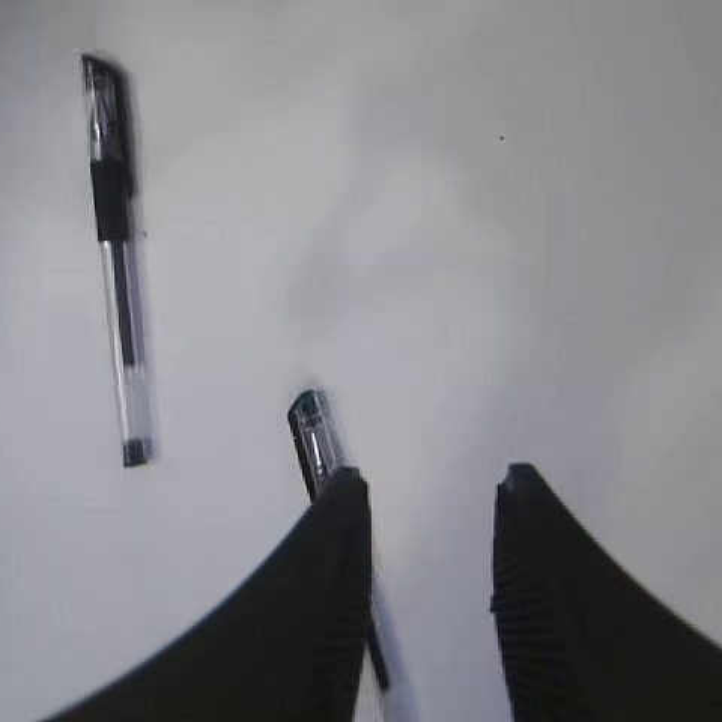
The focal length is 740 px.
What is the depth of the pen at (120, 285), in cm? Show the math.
Real size ~ 14.6 cm
Endpoints: (103, 60), (135, 465)
Size in pixels = sqrt((135 - 103)**2 + (465 - 60)**2) = 406 px
Depth = focal length * real size / size in pixels = 740 * 14.6 / 406 = 26.6 cm
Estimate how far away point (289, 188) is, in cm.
26.7
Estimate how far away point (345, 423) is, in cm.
26.9
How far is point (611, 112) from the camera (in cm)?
25.3
